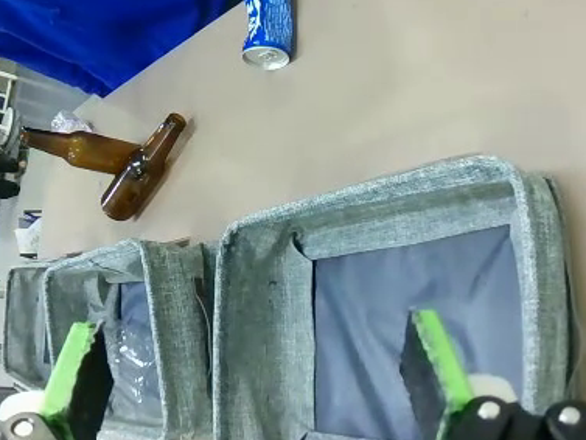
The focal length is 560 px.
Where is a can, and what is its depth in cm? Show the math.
Pixel: (269, 39)
Opposite edges: (247, 10), (291, 10)
Size in the image = 291 - 247 = 44 px
Real size ≈ 4.7 cm
Depth = focal length · real size / size in the image = 560 · 4.7 / 44 = 59.8 cm
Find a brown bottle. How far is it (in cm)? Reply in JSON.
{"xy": [136, 184], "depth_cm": 77.4}
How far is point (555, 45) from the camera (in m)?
0.363
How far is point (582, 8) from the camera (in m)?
0.347
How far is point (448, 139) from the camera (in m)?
0.428
